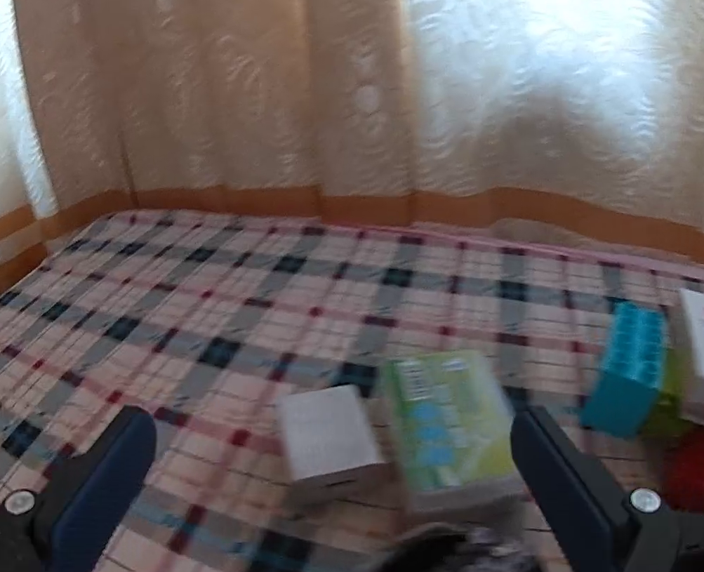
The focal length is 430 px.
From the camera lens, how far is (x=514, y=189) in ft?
1.191

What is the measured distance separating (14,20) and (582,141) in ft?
1.925

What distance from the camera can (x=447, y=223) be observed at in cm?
36.6

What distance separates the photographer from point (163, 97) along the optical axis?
36.0cm

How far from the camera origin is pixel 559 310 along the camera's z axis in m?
0.269

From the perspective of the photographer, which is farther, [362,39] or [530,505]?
[362,39]

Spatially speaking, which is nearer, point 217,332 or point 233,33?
point 217,332

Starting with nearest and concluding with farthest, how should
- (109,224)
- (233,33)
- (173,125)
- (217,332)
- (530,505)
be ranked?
(530,505)
(217,332)
(233,33)
(173,125)
(109,224)

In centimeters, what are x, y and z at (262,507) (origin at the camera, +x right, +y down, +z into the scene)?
(-3.7, 9.3, 16.0)

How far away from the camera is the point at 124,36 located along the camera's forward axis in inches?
12.78

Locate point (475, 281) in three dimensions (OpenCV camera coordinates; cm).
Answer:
(9.0, -0.4, 30.4)

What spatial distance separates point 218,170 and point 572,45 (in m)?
0.348

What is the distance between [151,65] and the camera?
0.341 meters

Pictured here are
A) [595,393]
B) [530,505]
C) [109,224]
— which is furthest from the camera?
[109,224]

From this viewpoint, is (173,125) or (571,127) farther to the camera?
(173,125)

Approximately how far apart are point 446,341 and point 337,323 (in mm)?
68

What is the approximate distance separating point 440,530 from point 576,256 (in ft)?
0.910

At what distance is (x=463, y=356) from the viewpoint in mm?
195

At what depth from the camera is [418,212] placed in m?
0.368

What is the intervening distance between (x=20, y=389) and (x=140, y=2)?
1.148 feet

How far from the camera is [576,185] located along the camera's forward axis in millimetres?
335

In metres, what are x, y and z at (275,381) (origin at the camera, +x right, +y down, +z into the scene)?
(-0.041, 0.052, 0.225)

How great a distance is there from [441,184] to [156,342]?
25.0cm
